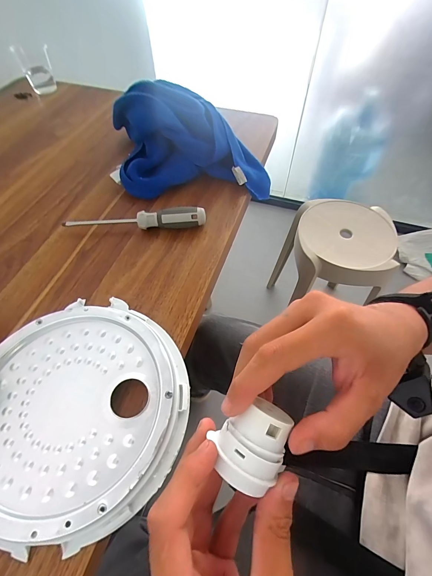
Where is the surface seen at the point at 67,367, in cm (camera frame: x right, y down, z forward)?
(-14.0, 7.6, 27.4)

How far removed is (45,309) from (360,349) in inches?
12.55

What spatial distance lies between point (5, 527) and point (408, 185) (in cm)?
152.0

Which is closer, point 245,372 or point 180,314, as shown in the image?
point 245,372

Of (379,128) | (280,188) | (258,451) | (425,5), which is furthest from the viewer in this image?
(280,188)

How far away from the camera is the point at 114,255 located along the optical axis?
0.366 m

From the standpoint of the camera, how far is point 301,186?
1.508 m

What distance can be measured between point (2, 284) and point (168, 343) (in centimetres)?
21.9

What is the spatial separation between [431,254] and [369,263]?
2.431 feet

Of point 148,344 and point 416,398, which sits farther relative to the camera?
point 148,344

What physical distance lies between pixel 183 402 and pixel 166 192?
300 mm

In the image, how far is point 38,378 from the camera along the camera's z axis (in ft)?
0.879

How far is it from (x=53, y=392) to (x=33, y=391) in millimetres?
19

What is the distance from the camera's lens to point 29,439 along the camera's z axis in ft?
0.785

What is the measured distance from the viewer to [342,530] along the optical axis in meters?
0.308

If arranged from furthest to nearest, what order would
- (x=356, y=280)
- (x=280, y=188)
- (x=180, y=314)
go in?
(x=280, y=188) > (x=356, y=280) > (x=180, y=314)

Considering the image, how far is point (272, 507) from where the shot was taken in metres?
0.152

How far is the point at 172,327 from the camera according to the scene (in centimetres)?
30.9

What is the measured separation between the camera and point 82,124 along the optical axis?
1.804 ft

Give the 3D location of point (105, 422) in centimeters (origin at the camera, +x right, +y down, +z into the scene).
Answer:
(-9.4, 11.5, 24.6)

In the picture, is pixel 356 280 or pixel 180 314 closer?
pixel 180 314

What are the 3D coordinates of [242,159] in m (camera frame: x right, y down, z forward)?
(0.041, -0.197, 0.443)

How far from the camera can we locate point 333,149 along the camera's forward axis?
46.28 inches
